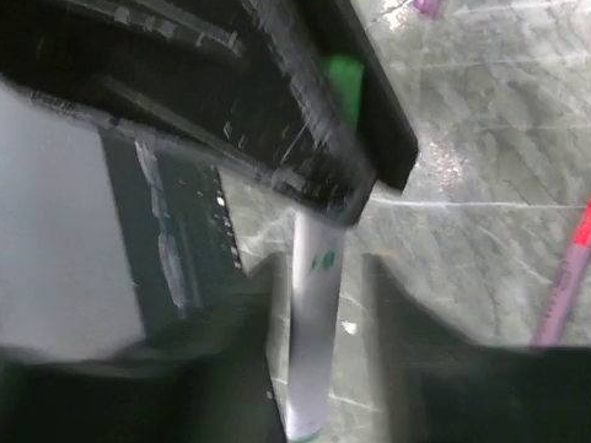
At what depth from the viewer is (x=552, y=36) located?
22.8cm

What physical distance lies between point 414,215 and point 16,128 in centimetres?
45.4

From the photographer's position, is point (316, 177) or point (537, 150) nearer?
point (316, 177)

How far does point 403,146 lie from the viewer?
98 millimetres

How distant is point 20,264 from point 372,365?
41.0 cm

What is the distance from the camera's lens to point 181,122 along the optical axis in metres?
0.10

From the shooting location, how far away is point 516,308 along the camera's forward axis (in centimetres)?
24.2

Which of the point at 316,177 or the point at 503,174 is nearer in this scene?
the point at 316,177

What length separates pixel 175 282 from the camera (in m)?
0.39

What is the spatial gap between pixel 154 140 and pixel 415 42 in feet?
0.70

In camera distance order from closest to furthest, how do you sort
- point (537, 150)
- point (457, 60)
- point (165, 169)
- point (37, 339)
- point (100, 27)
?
point (100, 27)
point (537, 150)
point (457, 60)
point (165, 169)
point (37, 339)

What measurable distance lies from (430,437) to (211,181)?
326 mm

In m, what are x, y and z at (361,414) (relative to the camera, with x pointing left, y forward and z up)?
(-0.041, 0.297, -0.118)

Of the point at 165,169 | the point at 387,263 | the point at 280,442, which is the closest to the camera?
the point at 387,263

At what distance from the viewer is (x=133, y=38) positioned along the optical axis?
98mm

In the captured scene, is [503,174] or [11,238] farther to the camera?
[11,238]

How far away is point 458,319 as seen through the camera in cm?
26.0

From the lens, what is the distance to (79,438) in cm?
4.9

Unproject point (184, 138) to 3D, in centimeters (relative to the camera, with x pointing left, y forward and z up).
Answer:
(2.3, 10.1, 1.7)

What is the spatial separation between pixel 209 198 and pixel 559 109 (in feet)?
0.80

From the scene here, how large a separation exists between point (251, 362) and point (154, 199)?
0.31 m

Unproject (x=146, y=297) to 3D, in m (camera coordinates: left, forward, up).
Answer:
(0.120, 0.408, -0.062)

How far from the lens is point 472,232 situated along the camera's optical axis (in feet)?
0.83
